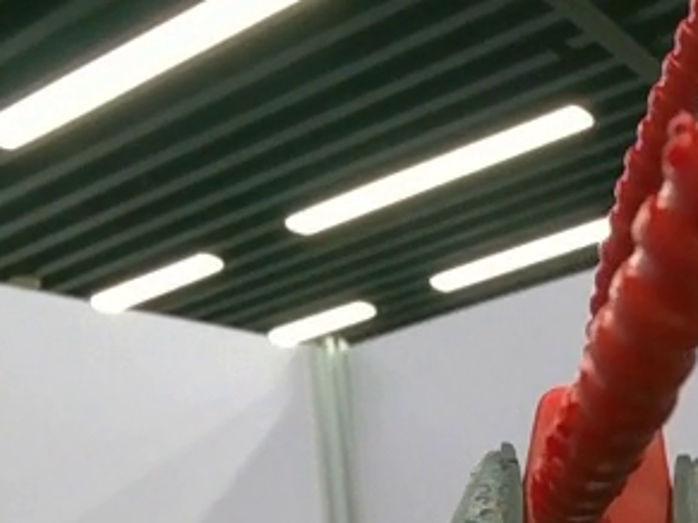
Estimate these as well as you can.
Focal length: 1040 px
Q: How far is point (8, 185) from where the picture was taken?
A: 3571 mm
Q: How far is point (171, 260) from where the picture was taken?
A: 4127 mm
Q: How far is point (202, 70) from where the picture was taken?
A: 2934 mm
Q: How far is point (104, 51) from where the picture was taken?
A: 2821 mm
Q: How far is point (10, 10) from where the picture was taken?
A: 2807 mm
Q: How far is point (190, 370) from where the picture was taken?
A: 1109 mm
